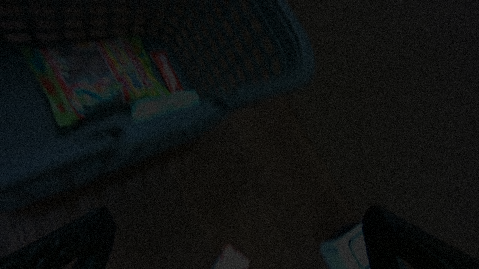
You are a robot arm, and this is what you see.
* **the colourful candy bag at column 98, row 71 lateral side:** Left.
